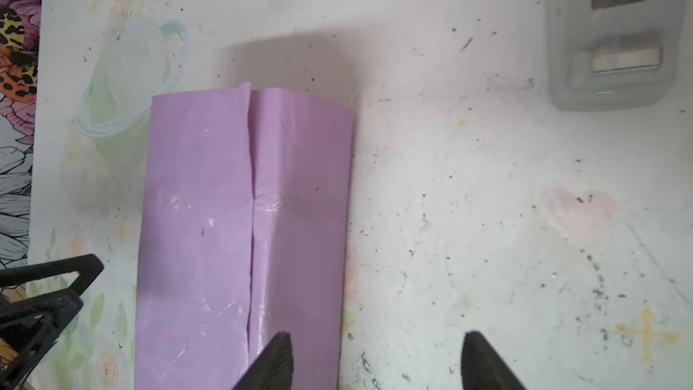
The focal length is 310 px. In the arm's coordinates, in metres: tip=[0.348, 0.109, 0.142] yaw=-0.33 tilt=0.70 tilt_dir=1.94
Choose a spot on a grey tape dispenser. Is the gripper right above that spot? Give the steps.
Grey tape dispenser: at (618, 23)
Going straight down, the gripper lands at: (464, 260)
Error right in the picture ≈ 0.082 m
Error up in the picture ≈ 0.121 m
Picture right, in the arm's axes = (cos(yaw), sin(yaw)) = (cos(-0.33), sin(-0.33)) = (0.946, -0.324)
Picture up, in the arm's axes = (-sin(yaw), cos(yaw)) = (0.324, 0.946)
Move = error right · picture right + error up · picture up = 0.082 · (0.946, -0.324) + 0.121 · (0.324, 0.946) = (0.117, 0.088) m
Target = tip + move = (0.348, 0.109) + (0.117, 0.088) = (0.465, 0.197) m
Length of the move = √(0.117² + 0.088²) = 0.146 m
Lined up (within 0.02 m)? 0.146 ≥ 0.02, so no
